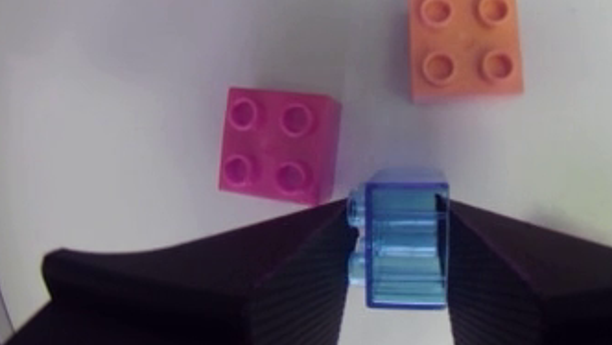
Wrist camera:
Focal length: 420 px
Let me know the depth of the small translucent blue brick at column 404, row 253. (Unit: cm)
10.2 cm
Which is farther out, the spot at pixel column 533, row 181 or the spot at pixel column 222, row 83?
the spot at pixel column 222, row 83
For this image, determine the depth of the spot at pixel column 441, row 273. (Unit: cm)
9.9 cm
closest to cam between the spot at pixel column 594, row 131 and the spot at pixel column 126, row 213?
the spot at pixel column 594, row 131
